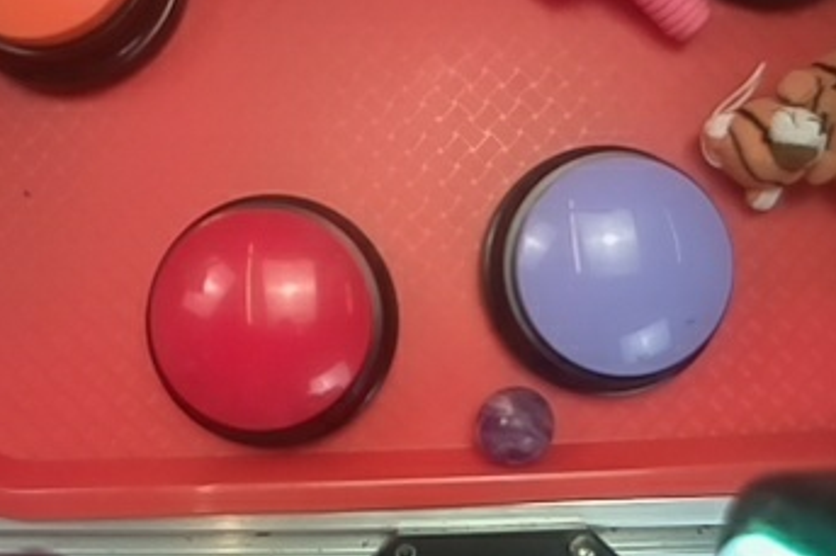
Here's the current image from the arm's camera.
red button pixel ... x=268, y=319
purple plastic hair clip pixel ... Not visible
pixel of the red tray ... x=387, y=86
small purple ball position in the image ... x=516, y=426
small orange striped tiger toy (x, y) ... x=808, y=125
